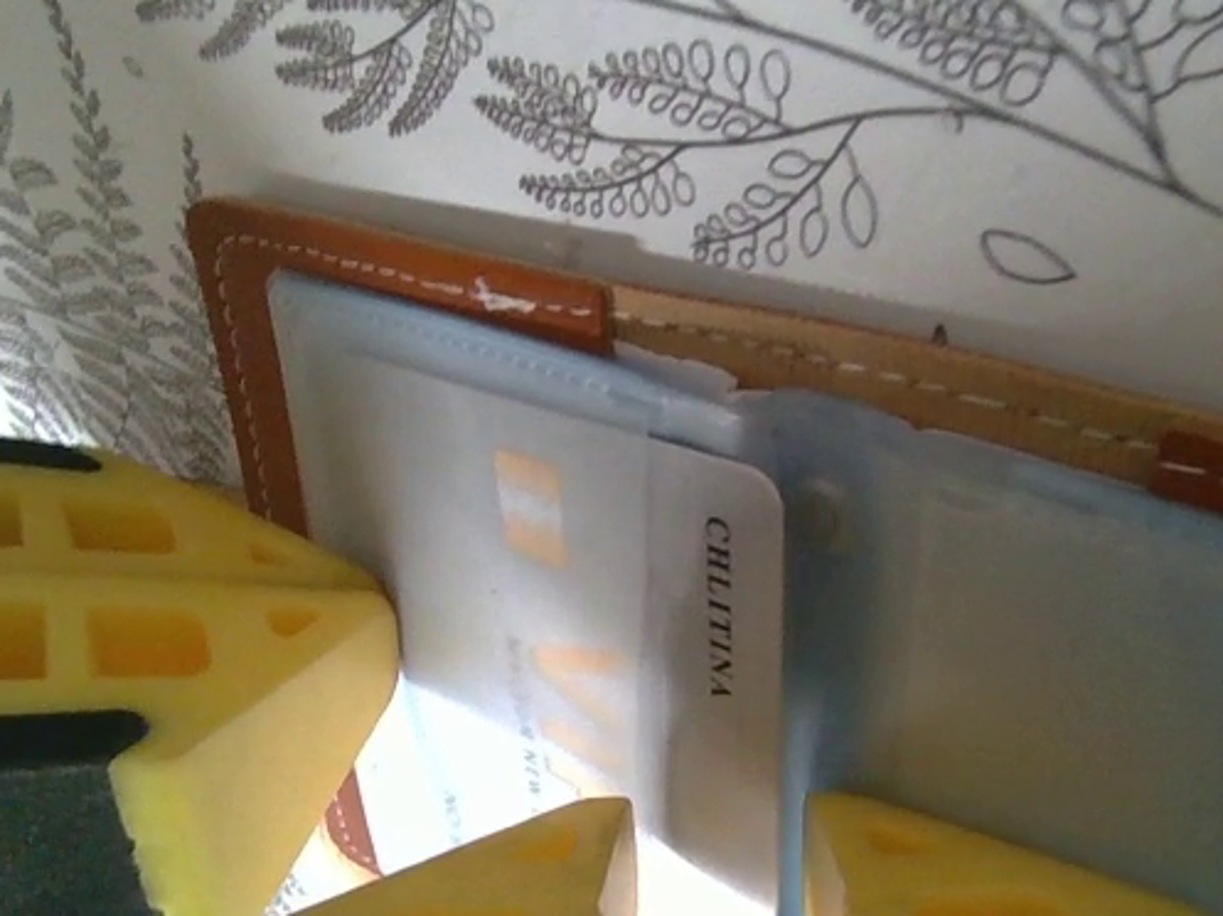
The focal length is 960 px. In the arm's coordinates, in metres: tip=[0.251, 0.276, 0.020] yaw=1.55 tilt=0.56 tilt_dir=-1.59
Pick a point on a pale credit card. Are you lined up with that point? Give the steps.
Pale credit card: pixel (628, 597)
Where the gripper would land: (728, 828)
Error right in the image ≈ -0.010 m
Error up in the image ≈ 0.024 m
Image right, in the arm's axes = (cos(yaw), sin(yaw)) = (cos(1.55), sin(1.55)) = (0.021, 1.000)
Image up, in the arm's axes = (-sin(yaw), cos(yaw)) = (-1.000, 0.021)
Move = error right × image right + error up × image up = -0.010 × (0.021, 1.000) + 0.024 × (-1.000, 0.021) = (-0.024, -0.009) m
New position = tip + move = (0.251, 0.276) + (-0.024, -0.009) = (0.227, 0.267) m
Distance to move = √((-0.024)² + (-0.009)²) = 0.026 m
Lined up (within 0.02 m)? 0.026 ≥ 0.02, so no
